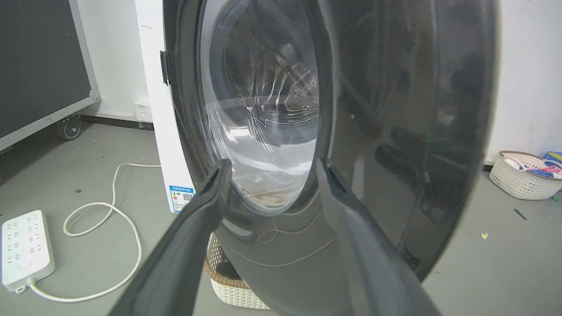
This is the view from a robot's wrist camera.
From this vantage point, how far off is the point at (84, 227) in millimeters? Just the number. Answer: 614
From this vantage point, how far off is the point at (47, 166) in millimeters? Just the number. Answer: 818
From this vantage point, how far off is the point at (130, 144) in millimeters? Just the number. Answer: 1008
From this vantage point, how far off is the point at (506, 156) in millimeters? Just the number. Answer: 1041
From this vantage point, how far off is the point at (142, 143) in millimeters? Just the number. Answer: 1024
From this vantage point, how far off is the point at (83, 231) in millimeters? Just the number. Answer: 602
